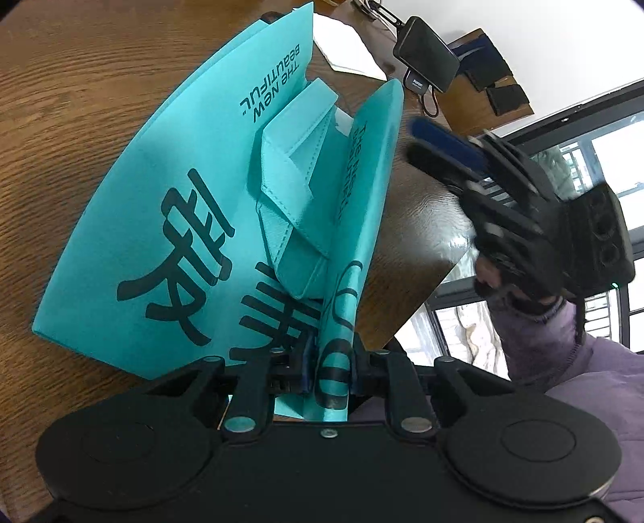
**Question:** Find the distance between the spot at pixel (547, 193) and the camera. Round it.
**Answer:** 8 inches.

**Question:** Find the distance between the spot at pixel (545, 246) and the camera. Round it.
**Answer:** 7 inches.

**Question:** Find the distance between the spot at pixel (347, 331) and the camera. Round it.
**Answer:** 5 inches.

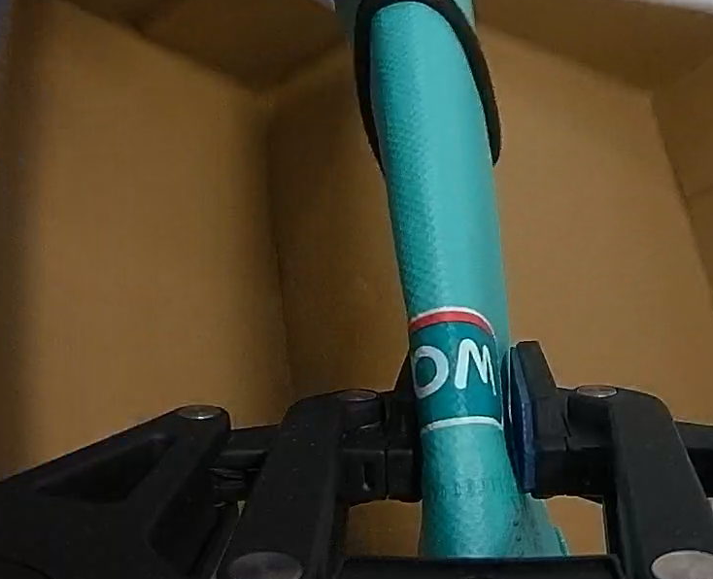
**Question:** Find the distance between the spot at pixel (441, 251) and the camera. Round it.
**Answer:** 4 inches.

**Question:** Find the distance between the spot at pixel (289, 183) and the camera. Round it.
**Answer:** 12 inches.

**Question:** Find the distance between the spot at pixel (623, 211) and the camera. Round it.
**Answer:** 14 inches.

